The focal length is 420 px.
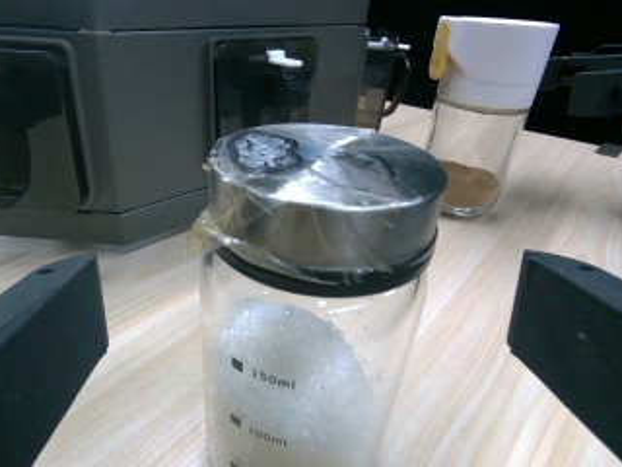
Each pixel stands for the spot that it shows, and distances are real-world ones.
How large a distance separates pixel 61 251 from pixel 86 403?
0.377 ft

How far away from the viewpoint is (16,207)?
0.203 metres

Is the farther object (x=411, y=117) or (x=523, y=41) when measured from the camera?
(x=411, y=117)

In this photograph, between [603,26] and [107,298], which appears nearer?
[107,298]

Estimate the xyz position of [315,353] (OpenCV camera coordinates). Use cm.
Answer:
(0.1, 2.5, 9.0)

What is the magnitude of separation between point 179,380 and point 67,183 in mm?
110

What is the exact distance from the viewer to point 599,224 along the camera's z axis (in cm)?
32.7

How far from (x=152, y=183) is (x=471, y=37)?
0.657 feet

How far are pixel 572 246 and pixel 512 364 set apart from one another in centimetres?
14.3

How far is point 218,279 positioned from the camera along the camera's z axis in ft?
0.298

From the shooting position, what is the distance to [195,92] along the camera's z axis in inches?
8.64

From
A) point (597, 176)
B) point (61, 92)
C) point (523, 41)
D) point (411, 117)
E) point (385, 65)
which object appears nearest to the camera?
point (61, 92)

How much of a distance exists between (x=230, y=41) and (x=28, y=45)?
95 mm

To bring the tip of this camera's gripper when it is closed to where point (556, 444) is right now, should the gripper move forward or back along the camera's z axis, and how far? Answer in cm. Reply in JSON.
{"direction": "forward", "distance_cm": 4.6}

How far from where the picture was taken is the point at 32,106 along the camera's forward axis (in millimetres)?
174

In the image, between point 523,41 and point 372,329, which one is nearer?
point 372,329

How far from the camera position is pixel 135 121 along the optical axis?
199 millimetres

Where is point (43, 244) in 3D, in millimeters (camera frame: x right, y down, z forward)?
(-159, 6, 235)

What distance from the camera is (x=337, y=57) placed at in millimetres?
296

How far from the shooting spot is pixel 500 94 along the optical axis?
0.862ft

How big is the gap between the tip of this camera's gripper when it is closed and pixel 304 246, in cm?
3.5

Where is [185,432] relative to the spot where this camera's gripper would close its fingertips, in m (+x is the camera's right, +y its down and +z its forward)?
(-0.044, 0.063, 0.031)

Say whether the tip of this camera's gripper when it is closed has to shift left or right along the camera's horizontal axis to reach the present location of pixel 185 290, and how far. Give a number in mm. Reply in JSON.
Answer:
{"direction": "left", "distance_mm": 65}

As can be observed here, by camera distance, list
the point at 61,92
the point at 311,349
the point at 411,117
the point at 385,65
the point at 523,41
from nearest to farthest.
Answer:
the point at 311,349 → the point at 61,92 → the point at 523,41 → the point at 385,65 → the point at 411,117

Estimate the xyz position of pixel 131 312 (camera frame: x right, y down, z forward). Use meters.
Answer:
(-0.086, 0.038, 0.194)

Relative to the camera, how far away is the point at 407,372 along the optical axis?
0.592 feet

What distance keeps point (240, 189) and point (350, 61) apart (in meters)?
0.263
